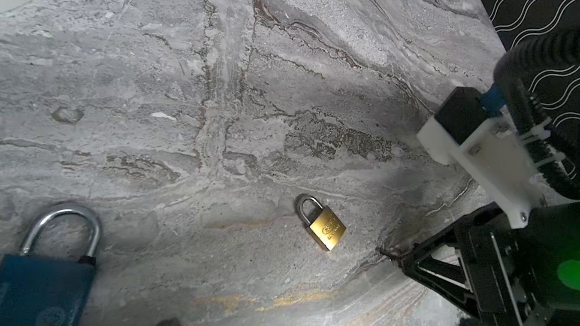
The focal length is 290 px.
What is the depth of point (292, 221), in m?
0.22
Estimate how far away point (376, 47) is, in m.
0.34
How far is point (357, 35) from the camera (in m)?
0.33
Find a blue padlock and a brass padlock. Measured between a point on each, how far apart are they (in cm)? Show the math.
Blue padlock: at (31, 308), depth ~ 13.2 cm
Brass padlock: at (325, 227), depth ~ 22.3 cm
Difference in the image plane ~ 13.8 cm
Depth difference = 22.3 - 13.2 = 9.1 cm
Straight-line distance = sqrt(difference in the image plane**2 + depth difference**2) = sqrt(13.8**2 + 9.1**2) = 16.5 cm
